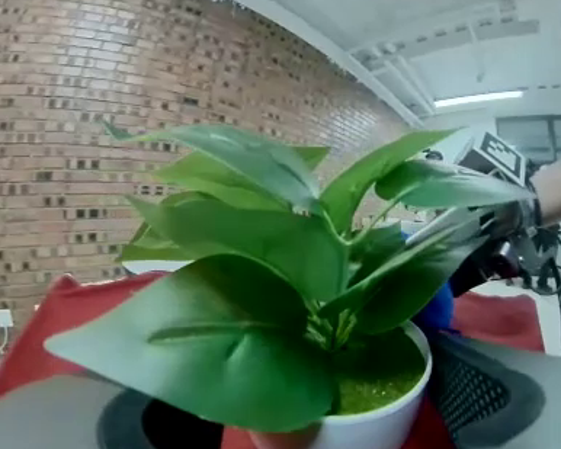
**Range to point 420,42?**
6.7 ft.

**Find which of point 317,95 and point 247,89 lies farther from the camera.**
Point 317,95.

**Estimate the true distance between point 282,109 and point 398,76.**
6.6 ft.

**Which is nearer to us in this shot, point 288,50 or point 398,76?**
Point 288,50.

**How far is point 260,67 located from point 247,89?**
0.9 ft.

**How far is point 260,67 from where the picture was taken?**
5.6 ft.

